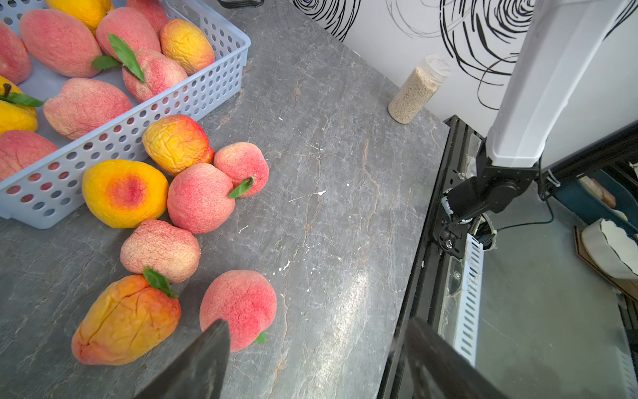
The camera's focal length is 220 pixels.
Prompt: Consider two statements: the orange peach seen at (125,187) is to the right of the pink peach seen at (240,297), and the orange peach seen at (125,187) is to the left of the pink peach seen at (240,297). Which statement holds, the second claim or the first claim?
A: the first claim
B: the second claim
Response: B

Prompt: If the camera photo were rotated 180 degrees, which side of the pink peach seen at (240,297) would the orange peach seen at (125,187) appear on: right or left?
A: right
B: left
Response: A

